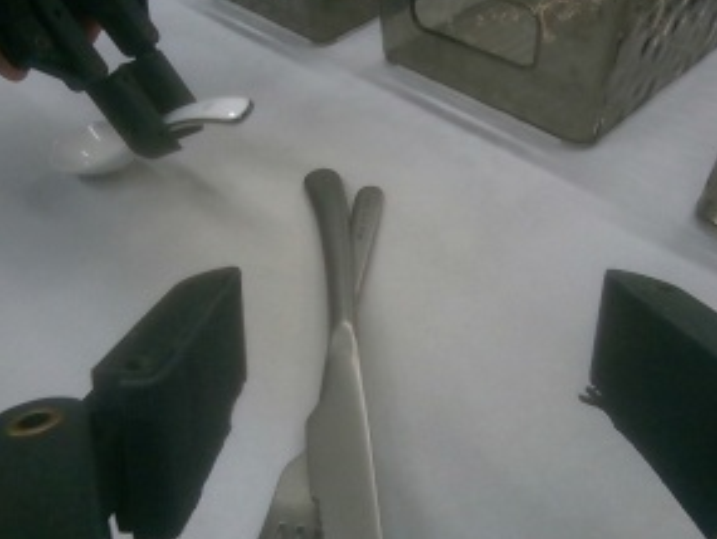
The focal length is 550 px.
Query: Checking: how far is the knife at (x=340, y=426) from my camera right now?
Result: around 17.4 cm
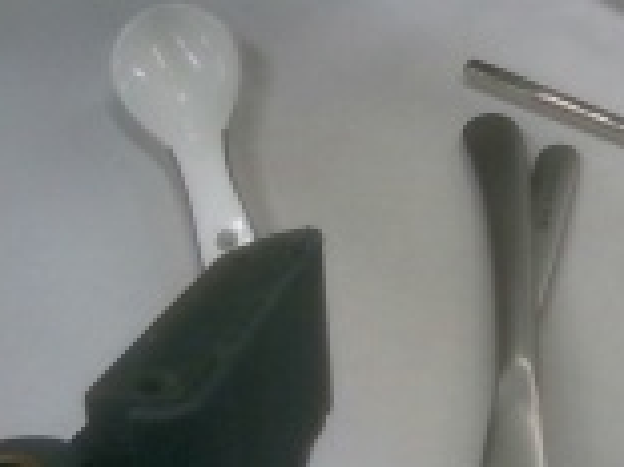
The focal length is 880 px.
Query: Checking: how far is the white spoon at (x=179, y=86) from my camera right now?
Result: around 31.5 cm
